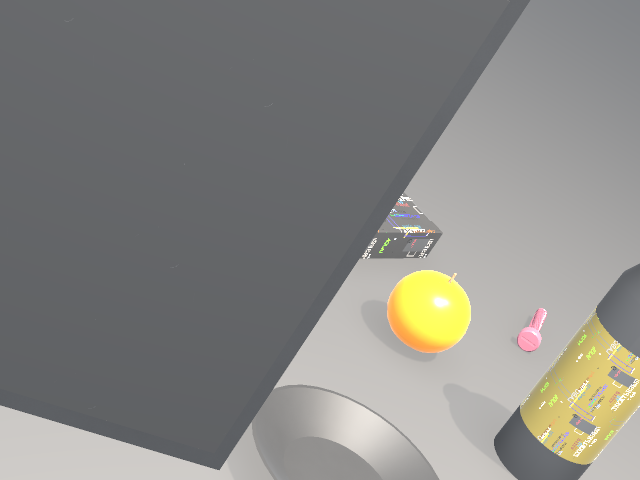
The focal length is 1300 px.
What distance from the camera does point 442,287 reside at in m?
1.132

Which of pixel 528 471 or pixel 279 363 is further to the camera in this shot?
pixel 528 471

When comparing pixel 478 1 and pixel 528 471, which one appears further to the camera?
pixel 528 471

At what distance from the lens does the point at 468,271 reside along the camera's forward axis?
136.3 cm

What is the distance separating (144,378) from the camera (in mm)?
703

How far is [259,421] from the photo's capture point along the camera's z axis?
0.914 m

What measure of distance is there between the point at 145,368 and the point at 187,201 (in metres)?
0.108

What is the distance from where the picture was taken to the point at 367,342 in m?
1.129

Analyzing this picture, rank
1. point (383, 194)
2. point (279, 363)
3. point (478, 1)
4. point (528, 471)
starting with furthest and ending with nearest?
point (528, 471)
point (279, 363)
point (383, 194)
point (478, 1)

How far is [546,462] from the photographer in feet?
3.479

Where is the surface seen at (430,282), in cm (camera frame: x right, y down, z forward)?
(9.7, 3.7, 113.4)

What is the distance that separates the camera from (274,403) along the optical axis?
94.5 cm

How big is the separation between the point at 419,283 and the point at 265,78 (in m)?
0.544

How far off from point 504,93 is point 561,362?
3.178ft

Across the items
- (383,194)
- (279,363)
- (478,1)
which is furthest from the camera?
(279,363)

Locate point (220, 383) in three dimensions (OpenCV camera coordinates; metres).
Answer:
(-0.055, 0.079, 0.713)

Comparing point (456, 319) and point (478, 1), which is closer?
point (478, 1)

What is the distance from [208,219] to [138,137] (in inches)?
2.32

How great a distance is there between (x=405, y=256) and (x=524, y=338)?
14.3cm

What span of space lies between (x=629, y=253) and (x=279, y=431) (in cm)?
85.7

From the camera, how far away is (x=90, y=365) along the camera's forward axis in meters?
0.692

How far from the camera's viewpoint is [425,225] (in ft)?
4.296

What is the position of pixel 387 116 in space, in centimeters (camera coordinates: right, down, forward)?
(3.3, -6.0, 63.6)
